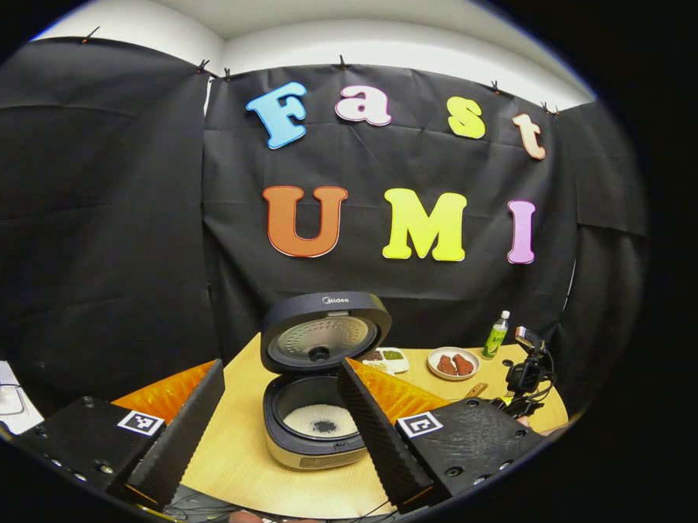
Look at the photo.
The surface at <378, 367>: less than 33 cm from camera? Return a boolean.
false

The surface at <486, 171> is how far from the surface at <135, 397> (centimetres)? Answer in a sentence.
Measured in 3D, the distance from the surface at <135, 397> to the surface at <486, 171> is 110.3 cm.

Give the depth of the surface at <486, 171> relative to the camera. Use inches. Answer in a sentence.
Along the camera's viewing axis, the surface at <486, 171> is 32.0 in out.

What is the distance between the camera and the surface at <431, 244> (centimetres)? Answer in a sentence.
The range from the camera to the surface at <431, 244> is 90.2 cm.

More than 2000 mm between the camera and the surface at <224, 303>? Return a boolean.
false

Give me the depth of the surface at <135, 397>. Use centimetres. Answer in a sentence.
The distance from the camera to the surface at <135, 397> is 6.1 cm.

